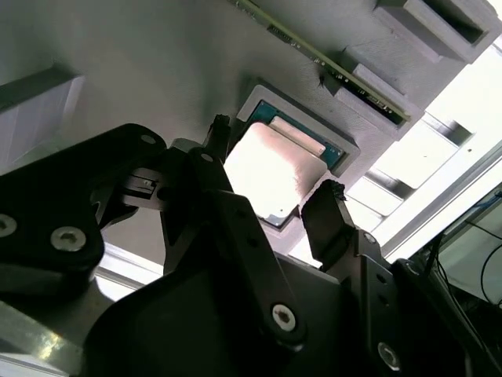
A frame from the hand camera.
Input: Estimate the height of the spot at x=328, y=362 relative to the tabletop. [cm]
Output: 11.2 cm
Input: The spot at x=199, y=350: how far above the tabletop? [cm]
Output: 11.4 cm
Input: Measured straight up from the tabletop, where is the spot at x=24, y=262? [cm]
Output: 10.6 cm
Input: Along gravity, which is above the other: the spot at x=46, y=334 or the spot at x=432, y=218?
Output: The spot at x=46, y=334
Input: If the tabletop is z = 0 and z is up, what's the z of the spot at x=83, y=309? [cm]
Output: 10.7 cm
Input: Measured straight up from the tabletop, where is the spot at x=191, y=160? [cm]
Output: 5.1 cm
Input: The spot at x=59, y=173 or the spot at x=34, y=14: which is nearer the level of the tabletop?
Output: The spot at x=34, y=14
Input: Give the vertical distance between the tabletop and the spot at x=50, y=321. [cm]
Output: 11.1 cm
